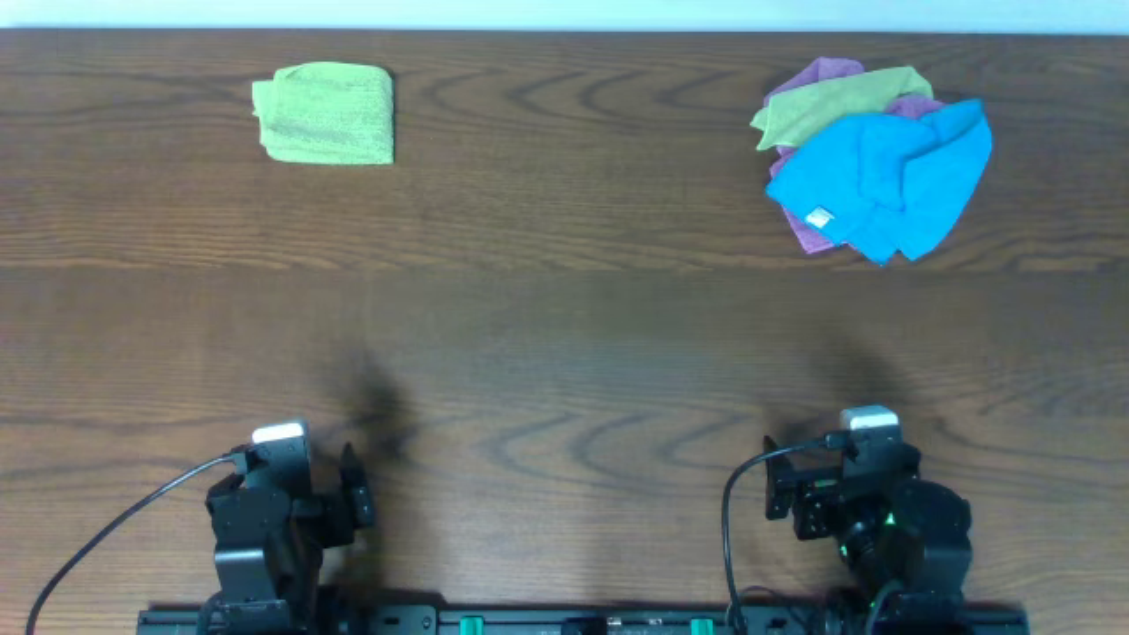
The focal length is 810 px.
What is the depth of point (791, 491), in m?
0.732
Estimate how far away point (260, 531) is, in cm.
57.6
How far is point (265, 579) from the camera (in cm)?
57.6
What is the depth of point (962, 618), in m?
0.622
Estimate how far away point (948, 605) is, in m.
0.608
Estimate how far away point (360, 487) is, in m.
0.740
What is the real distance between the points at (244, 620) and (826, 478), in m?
0.492
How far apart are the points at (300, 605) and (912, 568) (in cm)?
46.5
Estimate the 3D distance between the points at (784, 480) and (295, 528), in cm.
41.6
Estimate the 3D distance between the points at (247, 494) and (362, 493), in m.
0.141
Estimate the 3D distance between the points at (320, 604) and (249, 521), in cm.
14.2
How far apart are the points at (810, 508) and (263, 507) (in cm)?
46.0
